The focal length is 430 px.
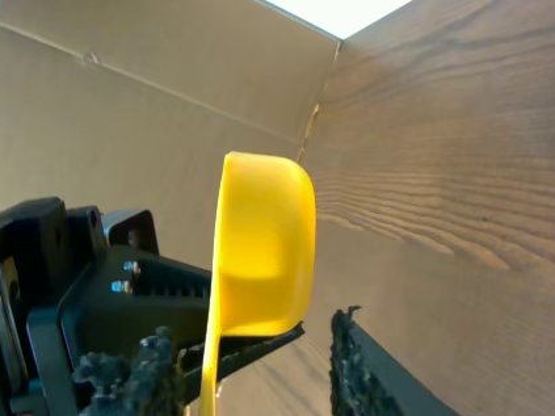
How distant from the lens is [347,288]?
55.6 centimetres

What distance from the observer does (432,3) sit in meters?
0.595

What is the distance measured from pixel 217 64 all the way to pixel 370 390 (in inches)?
30.85

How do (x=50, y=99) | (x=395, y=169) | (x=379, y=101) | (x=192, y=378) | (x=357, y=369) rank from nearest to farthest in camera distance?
(x=357, y=369) → (x=192, y=378) → (x=395, y=169) → (x=379, y=101) → (x=50, y=99)

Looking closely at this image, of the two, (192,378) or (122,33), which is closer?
(192,378)

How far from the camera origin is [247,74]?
80.7cm

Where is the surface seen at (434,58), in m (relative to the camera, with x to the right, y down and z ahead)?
(0.194, -0.186, 0.548)

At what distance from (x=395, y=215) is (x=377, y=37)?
355mm

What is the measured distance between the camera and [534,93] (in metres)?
0.392

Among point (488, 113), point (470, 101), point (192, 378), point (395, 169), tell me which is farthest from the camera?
point (395, 169)

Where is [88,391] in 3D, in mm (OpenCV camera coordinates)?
(-59, 58, 128)

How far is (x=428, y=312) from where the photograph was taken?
1.370 ft

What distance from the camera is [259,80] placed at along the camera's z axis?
2.676 ft

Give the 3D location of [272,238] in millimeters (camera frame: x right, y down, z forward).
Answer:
(-2, 8, 110)

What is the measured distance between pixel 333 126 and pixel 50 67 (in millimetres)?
502

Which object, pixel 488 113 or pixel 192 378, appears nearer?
pixel 192 378

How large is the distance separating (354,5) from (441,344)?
0.567 meters

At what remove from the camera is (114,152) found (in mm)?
747

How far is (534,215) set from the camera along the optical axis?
13.86 inches

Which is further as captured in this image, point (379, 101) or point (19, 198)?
point (19, 198)

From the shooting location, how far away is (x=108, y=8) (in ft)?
2.345

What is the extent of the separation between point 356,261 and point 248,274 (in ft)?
1.518

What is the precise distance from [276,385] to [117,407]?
0.622 m
